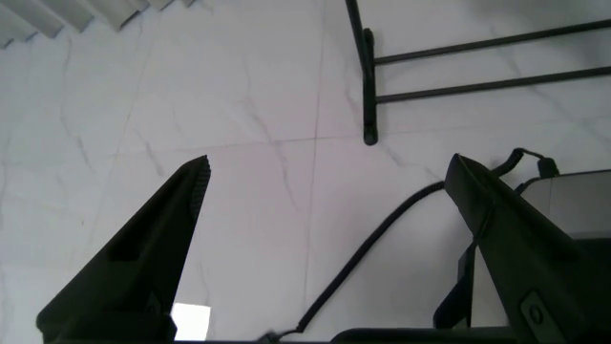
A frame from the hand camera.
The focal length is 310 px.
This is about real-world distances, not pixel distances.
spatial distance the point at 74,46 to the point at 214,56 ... 0.897 m
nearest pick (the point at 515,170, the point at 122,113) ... The point at 515,170
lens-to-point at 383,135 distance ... 0.895 m
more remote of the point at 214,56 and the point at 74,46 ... The point at 74,46
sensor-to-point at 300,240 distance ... 0.864 m
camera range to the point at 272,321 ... 0.811 m
